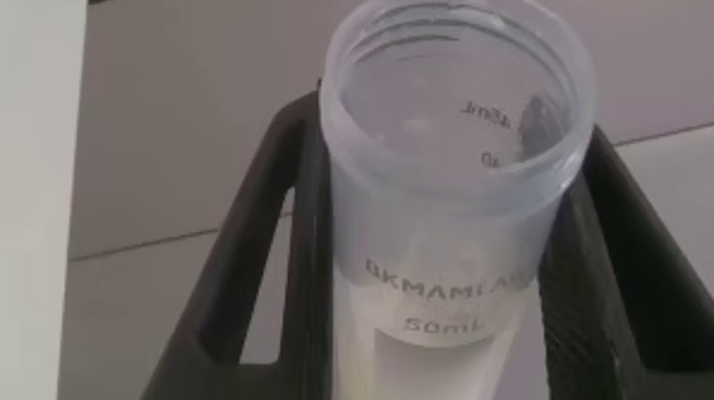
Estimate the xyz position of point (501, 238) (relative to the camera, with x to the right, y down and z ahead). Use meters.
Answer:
(0.019, 0.005, 0.103)

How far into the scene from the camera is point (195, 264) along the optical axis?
1162mm

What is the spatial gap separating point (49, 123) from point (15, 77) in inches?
1.21

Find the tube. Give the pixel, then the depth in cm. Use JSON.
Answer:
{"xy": [449, 245], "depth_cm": 10.3}

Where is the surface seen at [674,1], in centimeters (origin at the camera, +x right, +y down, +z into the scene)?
(45.4, -28.4, 108.9)

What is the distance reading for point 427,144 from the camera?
123mm

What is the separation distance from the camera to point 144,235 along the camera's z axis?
3.900 feet

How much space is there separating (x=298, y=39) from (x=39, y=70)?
0.806 meters

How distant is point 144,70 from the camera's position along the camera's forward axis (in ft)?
3.998

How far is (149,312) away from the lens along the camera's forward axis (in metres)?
1.151

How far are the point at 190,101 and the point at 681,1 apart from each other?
0.741m

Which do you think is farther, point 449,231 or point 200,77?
point 200,77

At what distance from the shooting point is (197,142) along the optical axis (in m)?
1.192

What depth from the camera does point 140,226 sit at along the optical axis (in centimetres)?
119.2

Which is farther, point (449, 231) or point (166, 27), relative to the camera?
point (166, 27)

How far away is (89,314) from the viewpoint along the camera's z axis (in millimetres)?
1174

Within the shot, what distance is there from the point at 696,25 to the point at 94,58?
2.995 feet
